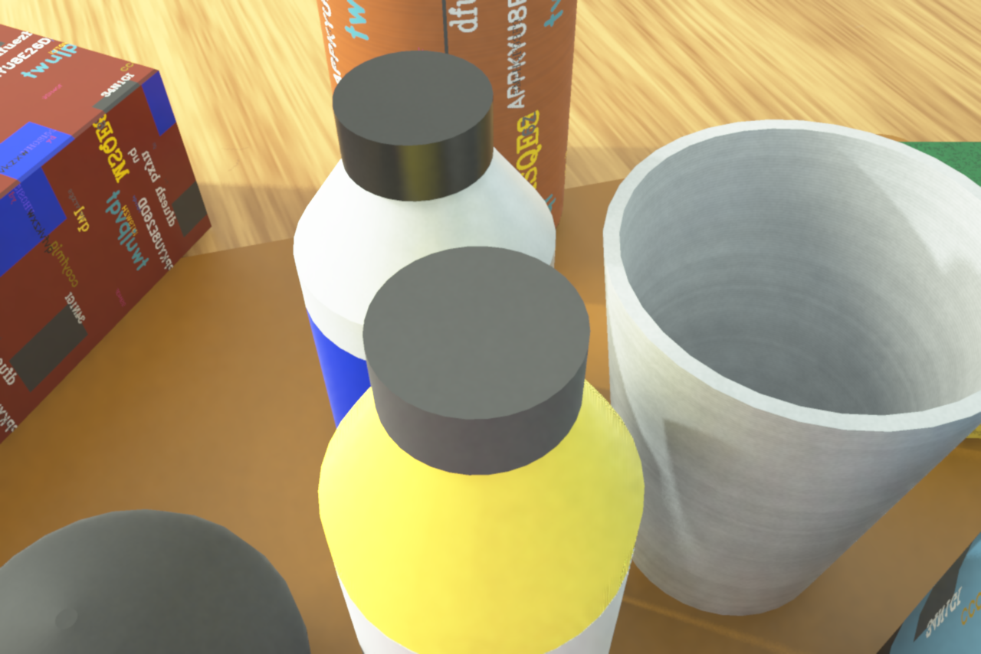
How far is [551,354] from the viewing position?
0.373ft

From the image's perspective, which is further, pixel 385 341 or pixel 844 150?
pixel 844 150

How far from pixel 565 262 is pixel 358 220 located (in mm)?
138

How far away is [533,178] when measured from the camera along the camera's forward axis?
0.27 meters

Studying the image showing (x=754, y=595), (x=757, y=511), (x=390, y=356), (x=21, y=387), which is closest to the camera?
(x=390, y=356)

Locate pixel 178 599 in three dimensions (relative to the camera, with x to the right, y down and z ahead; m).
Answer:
(-0.054, 0.048, 0.155)

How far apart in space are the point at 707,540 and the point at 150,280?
19.8cm

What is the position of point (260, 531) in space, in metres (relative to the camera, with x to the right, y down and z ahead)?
(-0.061, 0.054, 0.235)

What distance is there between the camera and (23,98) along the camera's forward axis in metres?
0.25

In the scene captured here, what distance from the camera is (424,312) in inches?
4.67

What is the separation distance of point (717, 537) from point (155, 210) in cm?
19.9

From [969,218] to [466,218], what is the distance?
98 millimetres

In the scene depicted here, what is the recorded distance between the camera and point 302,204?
12.61 inches

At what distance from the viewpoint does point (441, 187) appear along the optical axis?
0.16 meters

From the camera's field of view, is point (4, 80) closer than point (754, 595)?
No

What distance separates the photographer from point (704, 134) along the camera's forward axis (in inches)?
7.26

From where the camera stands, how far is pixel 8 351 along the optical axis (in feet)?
0.80

